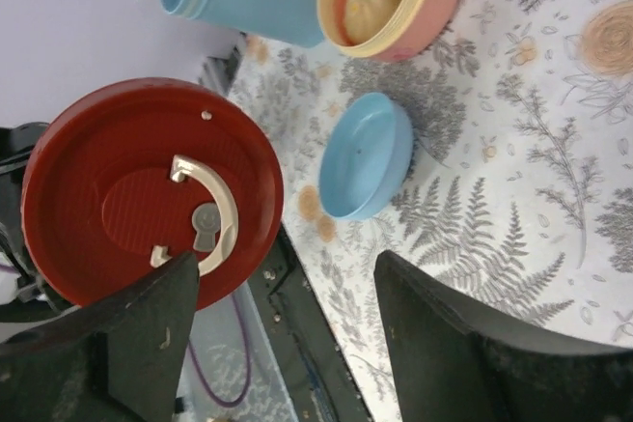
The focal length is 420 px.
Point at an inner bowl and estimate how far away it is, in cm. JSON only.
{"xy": [360, 153], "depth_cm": 39.0}
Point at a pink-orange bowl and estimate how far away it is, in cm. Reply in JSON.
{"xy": [425, 12], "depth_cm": 29.4}
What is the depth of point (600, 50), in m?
0.23
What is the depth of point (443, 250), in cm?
32.4
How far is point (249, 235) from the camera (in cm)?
21.2
